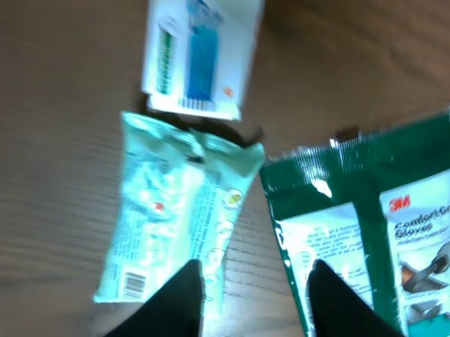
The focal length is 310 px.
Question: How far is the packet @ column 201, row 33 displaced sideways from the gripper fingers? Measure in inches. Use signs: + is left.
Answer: 1

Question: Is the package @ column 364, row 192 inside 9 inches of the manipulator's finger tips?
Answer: Yes.

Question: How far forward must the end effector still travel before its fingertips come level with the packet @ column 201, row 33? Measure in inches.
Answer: 4

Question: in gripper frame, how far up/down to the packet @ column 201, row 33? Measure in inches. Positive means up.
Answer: 3

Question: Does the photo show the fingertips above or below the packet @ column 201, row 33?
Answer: Below.

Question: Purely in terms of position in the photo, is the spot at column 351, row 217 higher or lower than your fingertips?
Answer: Higher.

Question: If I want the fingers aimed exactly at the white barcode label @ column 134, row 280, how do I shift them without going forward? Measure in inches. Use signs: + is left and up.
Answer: [3, -3]

